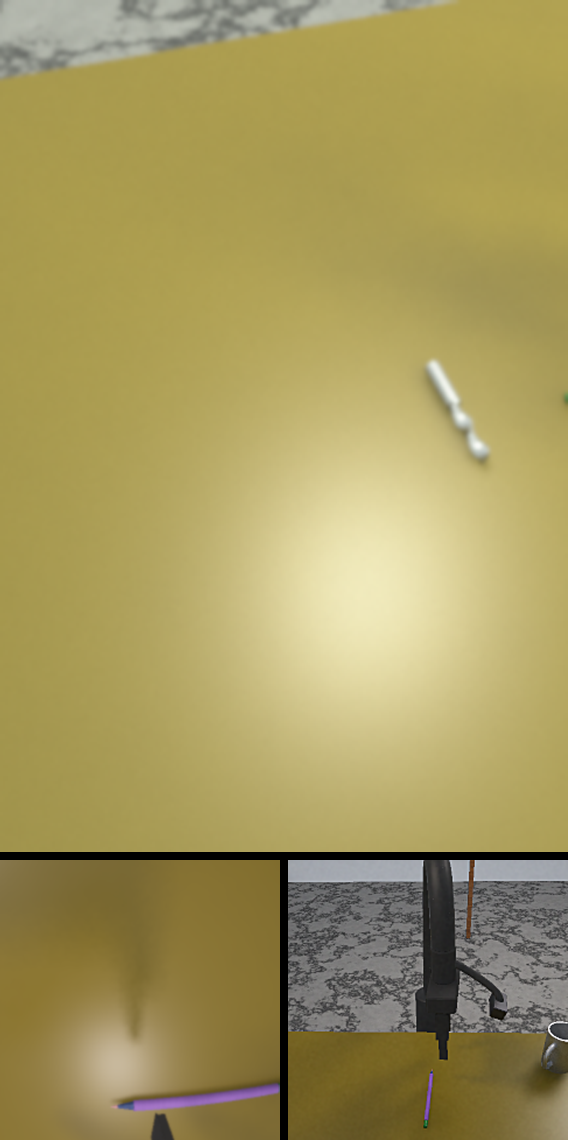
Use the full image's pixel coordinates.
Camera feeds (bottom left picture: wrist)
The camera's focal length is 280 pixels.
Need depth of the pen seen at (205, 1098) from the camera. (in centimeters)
18.6 centimeters
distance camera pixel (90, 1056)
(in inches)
6.7 inches
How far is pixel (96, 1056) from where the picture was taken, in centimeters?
17.0 centimeters
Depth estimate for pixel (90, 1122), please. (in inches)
7.2 inches
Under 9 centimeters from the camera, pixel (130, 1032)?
no
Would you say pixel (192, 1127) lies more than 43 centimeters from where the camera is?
no
